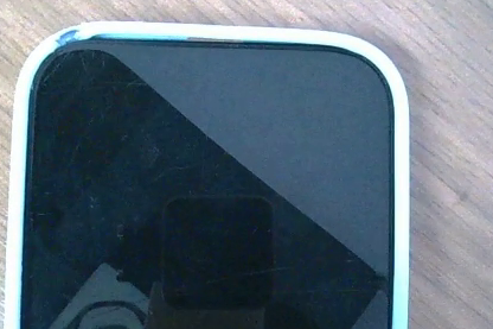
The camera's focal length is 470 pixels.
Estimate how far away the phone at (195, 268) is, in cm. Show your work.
Physical span ≈ 7.7 cm
Edge pixels: (7, 268), (408, 268)
Span in pixels = 408 - 7 = 401 px
Distance = focal length * physical span / span in pixels = 470 * 7.7 / 401 = 9.0 cm
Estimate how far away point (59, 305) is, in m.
0.087
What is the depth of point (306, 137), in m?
0.091
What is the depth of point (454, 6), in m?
0.098
